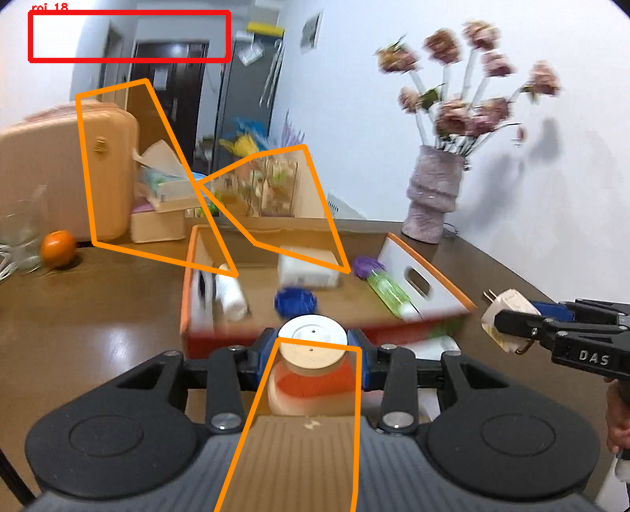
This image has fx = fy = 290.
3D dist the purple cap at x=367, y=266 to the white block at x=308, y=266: 11 centimeters
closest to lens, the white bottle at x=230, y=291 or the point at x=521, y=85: the white bottle at x=230, y=291
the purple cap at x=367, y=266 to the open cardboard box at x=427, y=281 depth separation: 7 centimeters
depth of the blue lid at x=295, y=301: 36 centimeters
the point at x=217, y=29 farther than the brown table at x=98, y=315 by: 289 centimeters
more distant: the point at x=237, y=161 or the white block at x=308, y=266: the point at x=237, y=161
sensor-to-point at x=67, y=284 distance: 31 centimeters
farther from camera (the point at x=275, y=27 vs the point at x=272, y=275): the point at x=275, y=27
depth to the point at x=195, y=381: 9 centimeters
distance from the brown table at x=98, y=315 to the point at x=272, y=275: 26 centimeters
